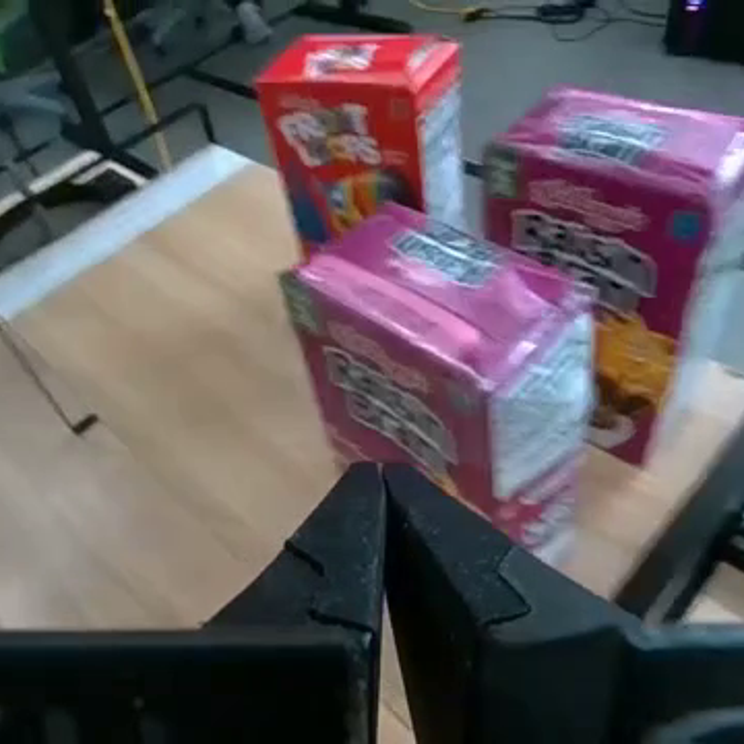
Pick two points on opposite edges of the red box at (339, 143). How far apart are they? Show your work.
Physical size: about 8.2 cm
Opposite edges: (270, 145), (460, 141)
Size in the image = sqrt((460 - 270)^2 + (145 - 141)^2) = 190 px
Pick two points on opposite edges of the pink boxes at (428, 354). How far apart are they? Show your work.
Physical size: about 9.1 cm
Opposite edges: (279, 282), (588, 433)
Size in the image = sqrt((588 - 279)^2 + (433 - 282)^2) = 344 px
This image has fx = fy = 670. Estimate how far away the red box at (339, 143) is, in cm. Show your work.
Depth = focal length * physical size / size in the image = 670 * 8.2 / 190 = 28.9 cm
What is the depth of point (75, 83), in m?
2.620
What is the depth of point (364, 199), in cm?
29.4
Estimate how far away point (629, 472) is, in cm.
25.7
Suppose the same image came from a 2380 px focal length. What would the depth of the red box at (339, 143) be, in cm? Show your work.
Depth = focal length * physical size / size in the image = 2380 * 8.2 / 190 = 102.7 cm
